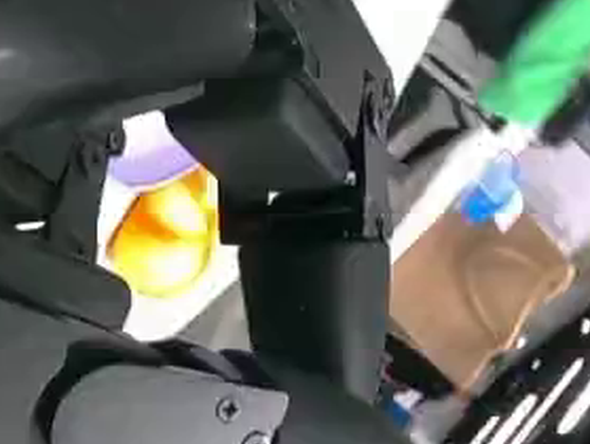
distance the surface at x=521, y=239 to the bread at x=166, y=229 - 109 cm
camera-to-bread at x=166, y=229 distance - 49 cm
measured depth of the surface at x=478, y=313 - 142 cm
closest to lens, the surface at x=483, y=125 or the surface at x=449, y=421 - The surface at x=483, y=125
